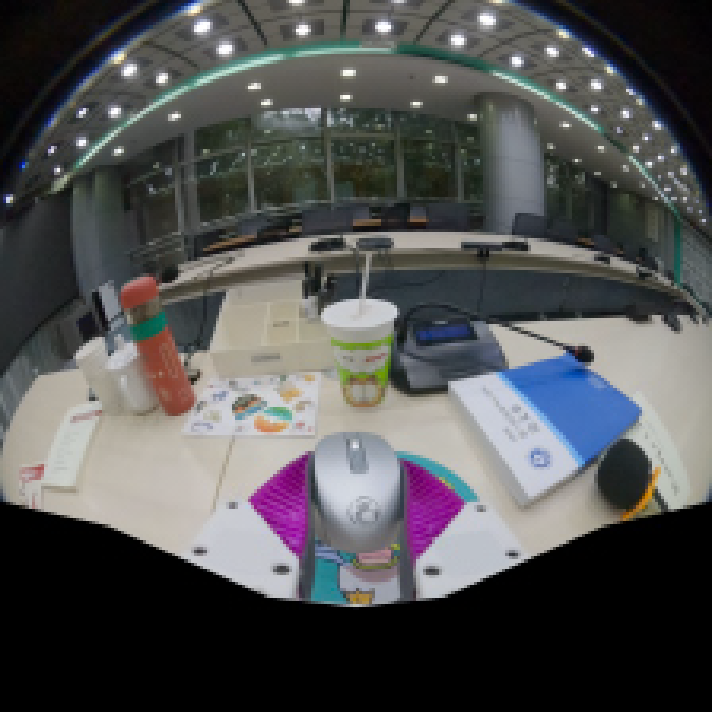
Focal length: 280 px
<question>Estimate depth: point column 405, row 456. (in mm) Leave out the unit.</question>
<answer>305</answer>
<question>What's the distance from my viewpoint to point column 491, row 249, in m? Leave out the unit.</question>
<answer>1.434</answer>
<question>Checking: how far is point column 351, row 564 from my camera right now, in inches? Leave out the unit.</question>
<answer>7.7</answer>
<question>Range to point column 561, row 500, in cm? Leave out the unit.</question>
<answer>21.1</answer>
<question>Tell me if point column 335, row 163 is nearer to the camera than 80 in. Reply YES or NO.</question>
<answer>NO</answer>
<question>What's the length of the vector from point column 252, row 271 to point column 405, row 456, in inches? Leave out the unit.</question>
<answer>54.5</answer>
